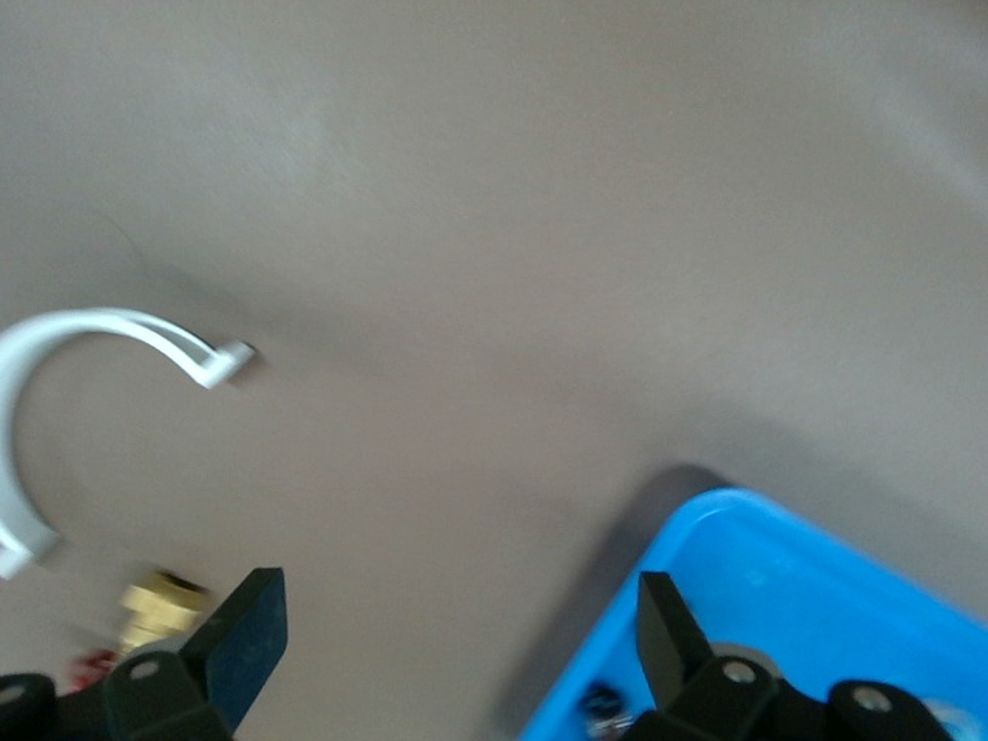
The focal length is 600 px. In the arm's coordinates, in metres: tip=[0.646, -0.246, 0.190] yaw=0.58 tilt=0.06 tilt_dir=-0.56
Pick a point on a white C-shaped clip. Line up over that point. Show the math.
White C-shaped clip: pixel (10, 371)
Spot straight below the gripper: (472, 433)
Gap right in the picture ≈ -0.257 m
Gap up in the picture ≈ 0.046 m
Picture right, in the arm's axes = (cos(yaw), sin(yaw)) = (cos(0.58), sin(0.58)) = (0.836, 0.548)
Picture up, in the arm's axes = (-sin(yaw), cos(yaw)) = (-0.548, 0.836)
Move = gap right * picture right + gap up * picture up = -0.257 * (0.836, 0.548) + 0.046 * (-0.548, 0.836) = (-0.240, -0.102) m
Goal = tip + move = (0.646, -0.246) + (-0.240, -0.102) = (0.406, -0.348) m
Length of the move = sqrt((-0.240)^2 + (-0.102)^2) = 0.261 m
Lined up to begin with (within 0.02 m)? 0.261 >= 0.02, so no
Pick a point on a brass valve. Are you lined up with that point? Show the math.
Brass valve: pixel (161, 609)
Spot straight below the gripper: (472, 433)
Gap right in the picture ≈ -0.186 m
Gap up in the picture ≈ -0.097 m
Picture right, in the arm's axes = (cos(yaw), sin(yaw)) = (cos(0.58), sin(0.58)) = (0.836, 0.548)
Picture up, in the arm's axes = (-sin(yaw), cos(yaw)) = (-0.548, 0.836)
Move = gap right * picture right + gap up * picture up = -0.186 * (0.836, 0.548) + (-0.097) * (-0.548, 0.836) = (-0.102, -0.183) m
Goal = tip + move = (0.646, -0.246) + (-0.102, -0.183) = (0.544, -0.429) m
Length of the move = sqrt((-0.102)^2 + (-0.183)^2) = 0.210 m
Lined up (within 0.02 m)? 0.210 >= 0.02, so no
